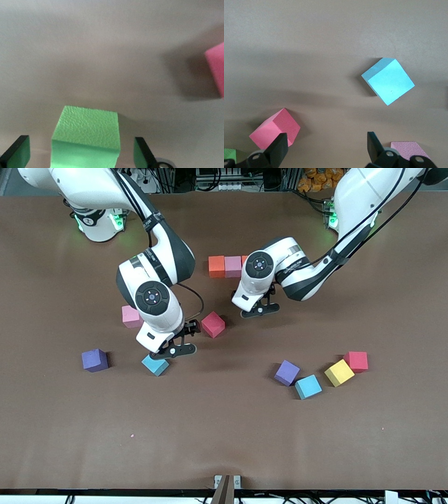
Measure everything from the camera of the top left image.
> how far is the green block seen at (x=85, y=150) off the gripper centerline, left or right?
Probably 0.3 cm to the right.
